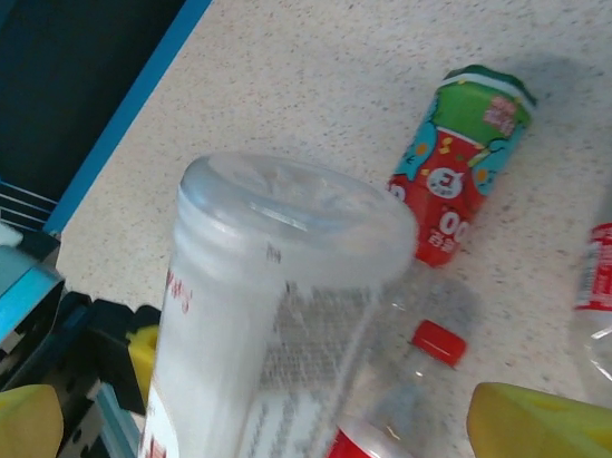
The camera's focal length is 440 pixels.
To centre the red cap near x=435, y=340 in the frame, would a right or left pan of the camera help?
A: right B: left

A

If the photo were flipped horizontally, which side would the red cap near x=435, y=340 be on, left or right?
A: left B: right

A

